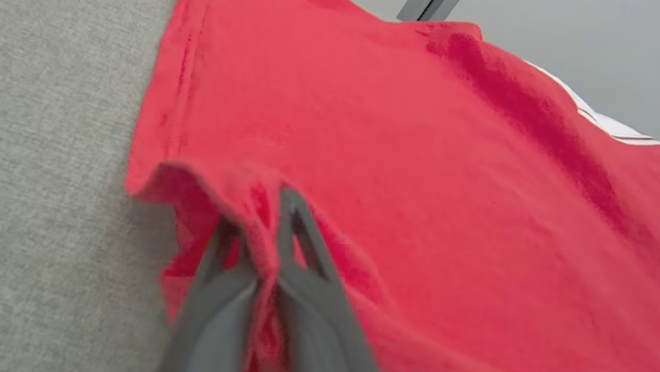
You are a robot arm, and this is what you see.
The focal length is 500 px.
Camera-to-surface at <138, 220> range?
A: 28.5 cm
B: 15.3 cm
Answer:
B
Could you work out the distance between the surface at <12, 59> and the surface at <149, 279>?
A: 4.1 cm
B: 15.6 cm
C: 6.4 cm
D: 10.0 cm
Answer:
D
So how far away from us is the surface at <114, 270> in this picture?
A: 14.0 cm
B: 9.9 cm
Answer:
A
camera to the surface at <268, 14> distance pls
A: 39.5 cm
B: 27.6 cm
C: 56.7 cm
Answer:
B
Camera-to-surface at <12, 59> range?
A: 26.1 cm
B: 62.4 cm
C: 16.9 cm
D: 40.4 cm
Answer:
C
Estimate the distance between the camera and the surface at <149, 279>.
A: 46.0 cm
B: 8.0 cm
C: 25.7 cm
D: 14.4 cm
Answer:
D
Is the surface at <428, 6> nearer to the camera than the surface at <206, 89>, or the other way round?
A: the surface at <206, 89>
B: the surface at <428, 6>
Answer:
A
